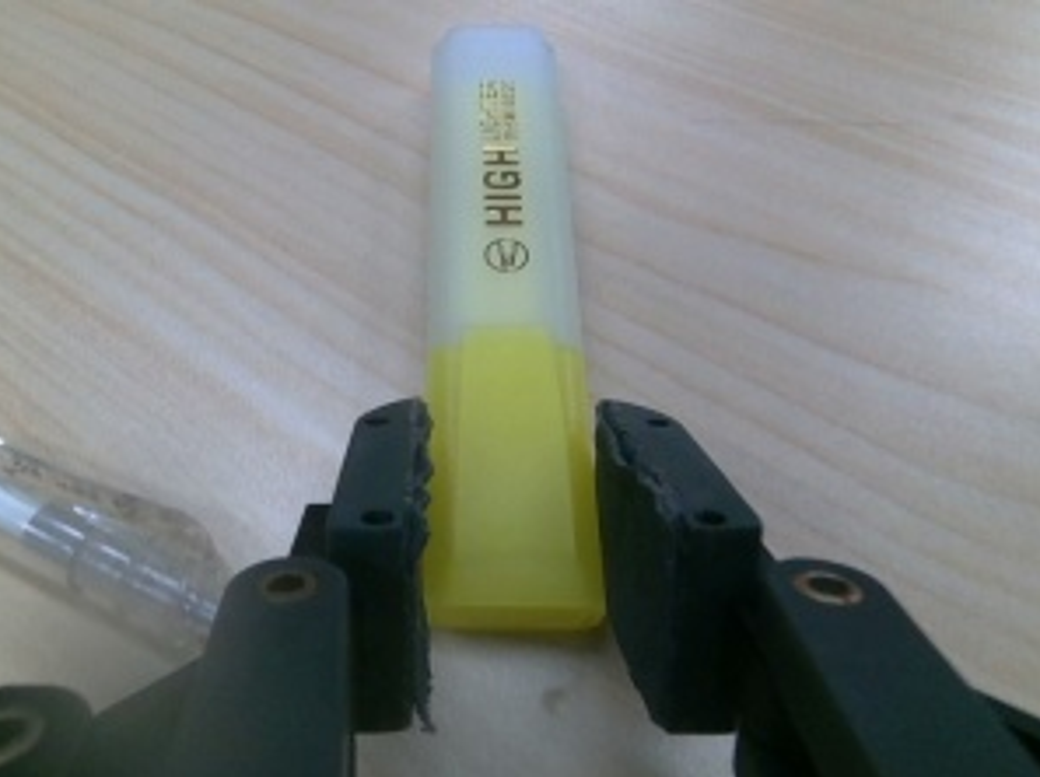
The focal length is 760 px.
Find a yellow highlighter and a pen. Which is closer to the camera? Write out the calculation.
Yellow highlighter: at (512, 579), depth: about 8.6 cm
Pen: at (15, 505), depth: about 10.9 cm
Depths: 8.6 < 10.9
Answer: yellow highlighter
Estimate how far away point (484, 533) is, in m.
0.089
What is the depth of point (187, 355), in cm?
13.3
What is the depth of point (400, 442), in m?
0.087
